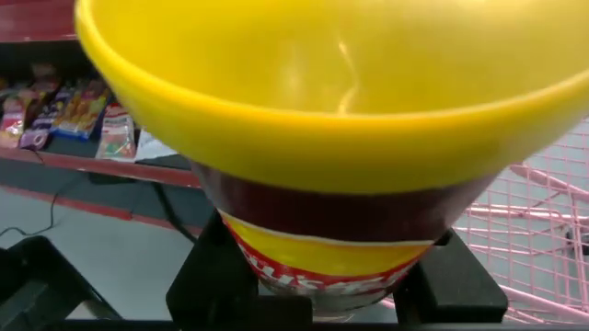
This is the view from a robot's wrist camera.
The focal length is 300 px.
Question: Tell me the distance from the viewpoint to the spot at pixel (x=98, y=125). Answer in a sentence.
Answer: The distance from the camera to the spot at pixel (x=98, y=125) is 79.7 cm.

Question: How distant is the spot at pixel (x=130, y=186) from the spot at pixel (x=98, y=125)? Answer in a sentence.
Answer: The segment joining the spot at pixel (x=98, y=125) and the spot at pixel (x=130, y=186) has a length of 47.6 cm.

Question: Camera distance of the spot at pixel (x=130, y=186)? Answer in a sentence.
Answer: The spot at pixel (x=130, y=186) appears at a camera distance of 121.1 cm.

Question: The spot at pixel (x=121, y=290) is how far from the camera? Answer in a sentence.
Answer: The camera is separated from the spot at pixel (x=121, y=290) by 109.4 cm.

Question: Check whether the distance from the camera to the spot at pixel (x=198, y=211) exceeds 70 cm. True or false?
Answer: True.

Question: Compute the depth of the spot at pixel (x=97, y=256) in camera coordinates. Answer in a sentence.
Answer: The spot at pixel (x=97, y=256) is at a depth of 118.8 cm.

Question: Who is nearer to the camera, the spot at pixel (x=109, y=206) or the spot at pixel (x=151, y=147)? Answer in a sentence.
Answer: Comparing how far the spot at pixel (x=109, y=206) and the spot at pixel (x=151, y=147) are from the camera, the nearer is the spot at pixel (x=151, y=147).

